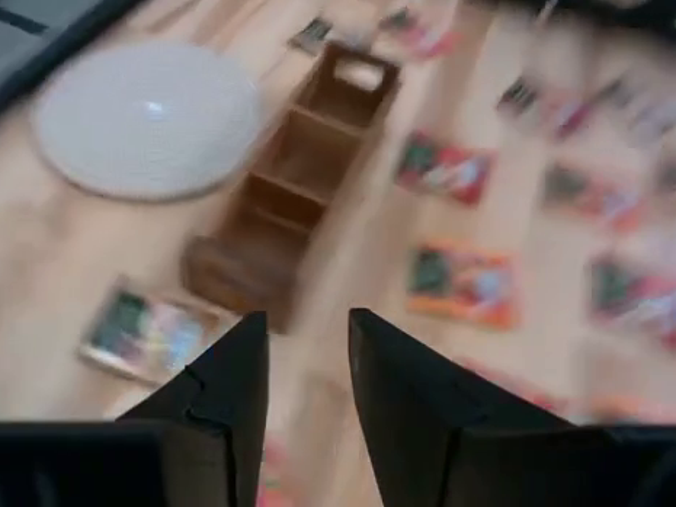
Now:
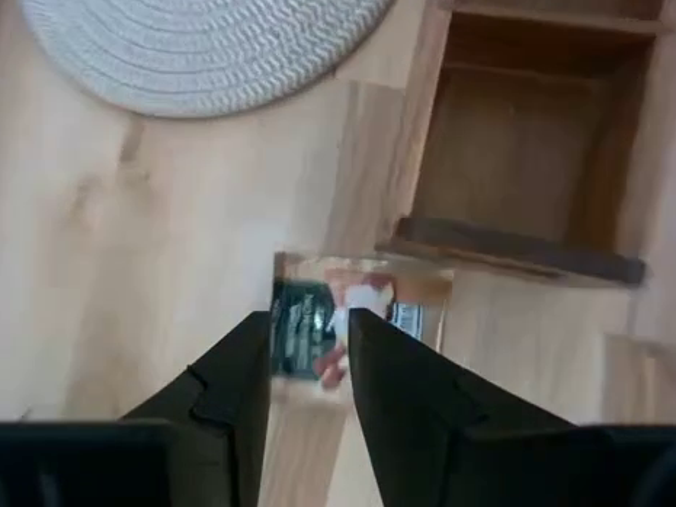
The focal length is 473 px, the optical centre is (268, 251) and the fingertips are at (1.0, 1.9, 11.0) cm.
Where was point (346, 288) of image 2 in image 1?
[158, 303]
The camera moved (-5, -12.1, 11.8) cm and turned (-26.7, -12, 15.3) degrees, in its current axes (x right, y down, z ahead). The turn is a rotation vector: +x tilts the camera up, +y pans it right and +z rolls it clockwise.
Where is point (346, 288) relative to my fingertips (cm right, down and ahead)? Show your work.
Same point in image 1: (158, 303)
Lens distortion: small
Corrected for the turn = (158, 303) rotated by (26.7, 12, -15.3) degrees = (244, 94)
Disparity in y = 94 - 288 = -194 px
Pixels from centre = 94 - 251 = -157 px
Depth = (focal length · move down - pixels from centre · move ahead) / disparity = (473 · (-12.1) - (-157) · 11.8) / (-194) = (-5723.3 - (-1852.6)) / (-194) = -3870.7 / (-194) = 20.0 cm
Right of the camera = (x - centre x) · depth / focal length = (346 - 268) · 20.0 / 473 = 3.3 cm
Down from the camera = (y - centre y) · depth / focal length = (288 - 251) · 20.0 / 473 = 1.6 cm
From the fingertips = (right, down, depth) - fingertips = (3.3, 1.6, 20.0) - (1.0, 1.9, 11.0) = (2.3, -0.3, 9.0) cm
Would closing now pinch that exact spot? no
